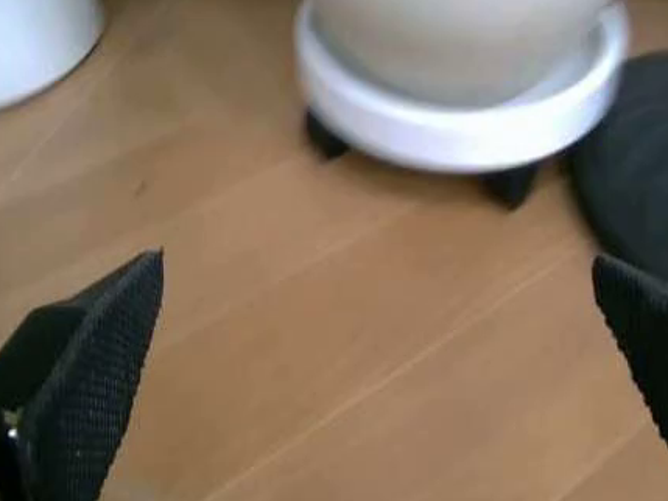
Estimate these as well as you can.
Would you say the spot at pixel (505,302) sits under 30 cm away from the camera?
no

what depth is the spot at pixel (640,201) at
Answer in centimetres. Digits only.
53.4

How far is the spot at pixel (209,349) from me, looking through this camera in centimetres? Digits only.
50.9

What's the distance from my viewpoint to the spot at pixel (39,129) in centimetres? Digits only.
74.3

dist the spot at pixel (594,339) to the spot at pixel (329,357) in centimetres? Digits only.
26.0

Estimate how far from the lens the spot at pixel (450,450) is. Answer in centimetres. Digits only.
43.9

